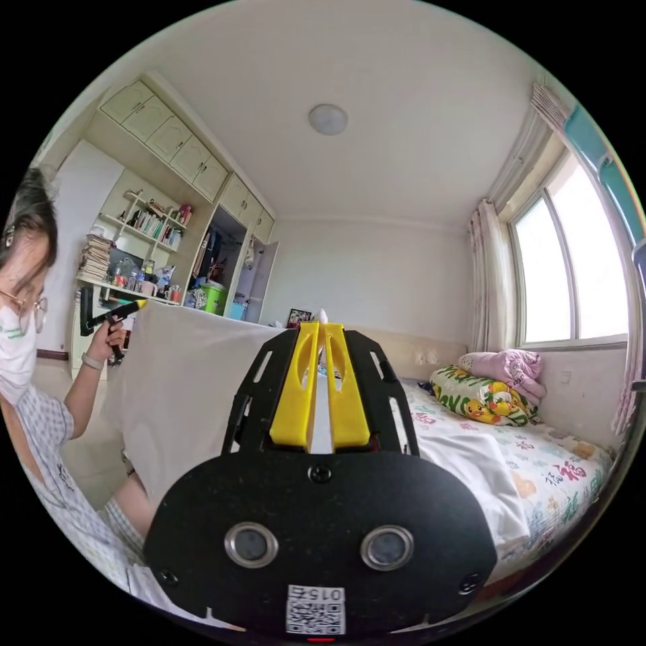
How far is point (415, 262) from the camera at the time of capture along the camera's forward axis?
3.261 meters

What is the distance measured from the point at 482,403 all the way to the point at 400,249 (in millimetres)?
3118

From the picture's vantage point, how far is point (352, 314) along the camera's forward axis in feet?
11.372

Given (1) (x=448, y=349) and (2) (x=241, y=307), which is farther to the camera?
(2) (x=241, y=307)

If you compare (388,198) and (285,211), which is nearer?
(388,198)

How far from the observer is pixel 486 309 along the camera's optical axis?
2145mm

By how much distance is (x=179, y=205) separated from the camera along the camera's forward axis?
8.380 ft

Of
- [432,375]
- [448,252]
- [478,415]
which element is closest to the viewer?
[478,415]

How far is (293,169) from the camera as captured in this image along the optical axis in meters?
2.662

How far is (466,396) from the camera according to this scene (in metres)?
1.330

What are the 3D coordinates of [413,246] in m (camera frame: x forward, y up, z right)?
(3.300, 1.625, 1.819)

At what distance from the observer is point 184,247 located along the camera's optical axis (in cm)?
260.0

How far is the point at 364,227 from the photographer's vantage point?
3.600 m

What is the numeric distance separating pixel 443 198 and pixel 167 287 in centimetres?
484.7

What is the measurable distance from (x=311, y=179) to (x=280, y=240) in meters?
1.577

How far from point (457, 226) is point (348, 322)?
3.037m

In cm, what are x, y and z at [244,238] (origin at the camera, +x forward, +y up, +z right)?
(341.0, 182.0, -152.9)

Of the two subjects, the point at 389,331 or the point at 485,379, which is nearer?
the point at 485,379

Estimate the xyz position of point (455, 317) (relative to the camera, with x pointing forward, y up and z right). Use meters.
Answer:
(2.970, 0.223, 2.455)

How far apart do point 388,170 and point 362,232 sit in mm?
1413

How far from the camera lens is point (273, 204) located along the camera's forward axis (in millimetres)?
3714

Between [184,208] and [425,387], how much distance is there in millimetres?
5096

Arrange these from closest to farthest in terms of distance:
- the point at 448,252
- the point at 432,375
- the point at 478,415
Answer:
the point at 478,415 → the point at 432,375 → the point at 448,252
